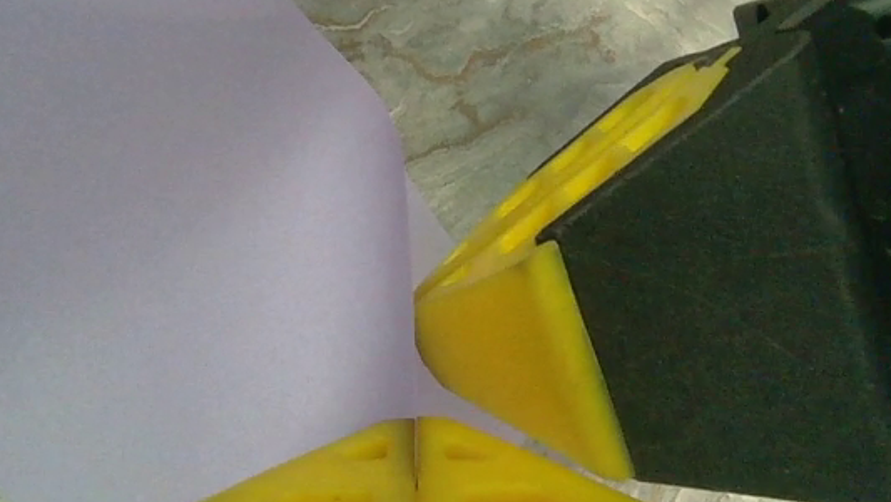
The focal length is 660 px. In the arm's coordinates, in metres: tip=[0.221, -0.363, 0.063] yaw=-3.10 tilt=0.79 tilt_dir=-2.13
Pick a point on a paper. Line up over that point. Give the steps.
Paper: at (136, 243)
Going straight down, the gripper lands at: (298, 418)
Gap right in the picture ≈ -0.034 m
Gap up in the picture ≈ 0.033 m
Picture right, in the arm's axes = (cos(yaw), sin(yaw)) = (cos(-3.10), sin(-3.10)) = (-0.999, -0.042)
Picture up, in the arm's axes = (-sin(yaw), cos(yaw)) = (0.042, -0.999)
Move = gap right × picture right + gap up × picture up = -0.034 × (-0.999, -0.042) + 0.033 × (0.042, -0.999) = (0.035, -0.032) m
Target = tip + move = (0.221, -0.363) + (0.035, -0.032) = (0.256, -0.395) m
Distance to move = √(0.035² + (-0.032)²) = 0.047 m
Lined up before moving (within 0.02 m)? 0.047 ≥ 0.02, so no
